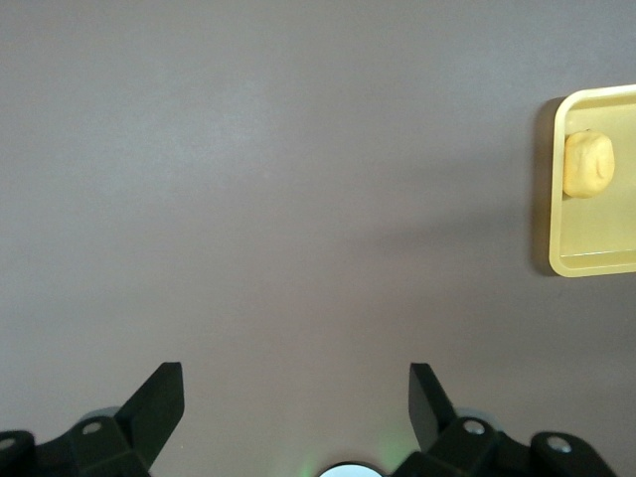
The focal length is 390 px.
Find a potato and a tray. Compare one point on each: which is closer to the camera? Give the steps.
Potato: at (588, 164), depth ≈ 49.9 cm
Tray: at (596, 234), depth ≈ 56.3 cm
Compare the depths: 49.9 < 56.3
Closer to the camera: potato
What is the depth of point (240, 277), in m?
0.592
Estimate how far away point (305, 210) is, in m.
0.567
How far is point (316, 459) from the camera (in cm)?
66.4
